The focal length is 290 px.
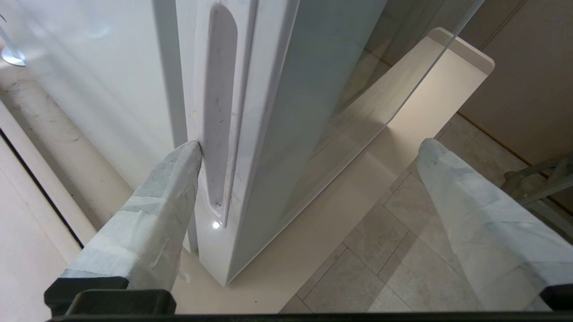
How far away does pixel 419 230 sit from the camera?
157.0 centimetres

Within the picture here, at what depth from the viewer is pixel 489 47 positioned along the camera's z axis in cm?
175.2

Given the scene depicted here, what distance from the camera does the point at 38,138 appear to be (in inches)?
14.46

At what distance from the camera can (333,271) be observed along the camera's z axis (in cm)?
133.9

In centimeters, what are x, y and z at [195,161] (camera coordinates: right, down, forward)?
(-4.2, -0.2, 13.3)

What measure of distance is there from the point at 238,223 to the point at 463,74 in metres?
0.73

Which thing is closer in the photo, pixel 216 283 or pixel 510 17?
pixel 216 283

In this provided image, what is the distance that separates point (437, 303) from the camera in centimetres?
138.7

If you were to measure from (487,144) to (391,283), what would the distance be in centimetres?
134.7

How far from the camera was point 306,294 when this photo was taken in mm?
1252

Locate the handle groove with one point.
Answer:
[220,112]

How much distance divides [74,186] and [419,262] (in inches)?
60.54

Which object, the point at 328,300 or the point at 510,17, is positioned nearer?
the point at 328,300

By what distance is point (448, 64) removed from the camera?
70.7cm

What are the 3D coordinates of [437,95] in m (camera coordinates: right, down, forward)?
(0.322, -0.149, 0.625)

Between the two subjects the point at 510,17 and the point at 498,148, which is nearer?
the point at 510,17

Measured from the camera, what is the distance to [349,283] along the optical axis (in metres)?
1.33

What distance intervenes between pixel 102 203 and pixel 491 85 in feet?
7.30
